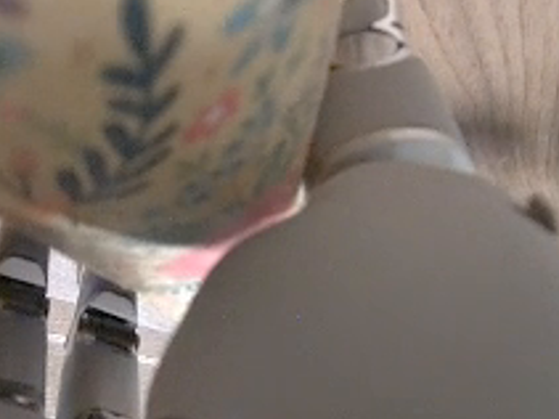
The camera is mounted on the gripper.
Operator: What's the distance from my viewpoint to the point at (507, 300) in centimetres?
Robot: 6.4 cm
Operator: Along the viewing direction, how far away is the point at (369, 367) in centimetres?
Robot: 5.7 cm
Operator: What's the depth of the point at (382, 415) in this frame in centimetres?
Robot: 5.5 cm
Operator: Is it the case that the point at (464, 372) is closer to the camera than the point at (504, 139)?
Robot: yes
Operator: Estimate the true distance between the point at (364, 335) and the point at (369, 367). I need it in centimetres.
Robot: 0.3 cm
Operator: the depth at the point at (364, 335) in centimetres?
Robot: 5.8 cm
Operator: Distance of the point at (507, 300) relative to the point at (382, 415) in centimetres?
Robot: 1.7 cm
Operator: Tell me how far into the scene the point at (374, 377) sits, measured from the camera. I need it in centimetres.
Robot: 5.6 cm
